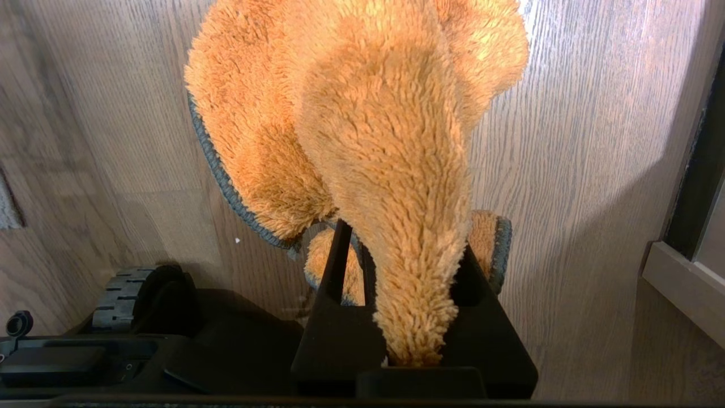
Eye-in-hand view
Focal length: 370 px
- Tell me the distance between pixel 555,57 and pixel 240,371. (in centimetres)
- That's roughly 50.5 centimetres.
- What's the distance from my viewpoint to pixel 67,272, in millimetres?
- Estimated at 555 millimetres.
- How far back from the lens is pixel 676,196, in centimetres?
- Around 47.8 centimetres.
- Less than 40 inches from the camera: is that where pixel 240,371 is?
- yes
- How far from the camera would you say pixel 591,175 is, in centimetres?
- Somewhere near 47.4 centimetres.
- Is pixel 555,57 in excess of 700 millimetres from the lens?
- no
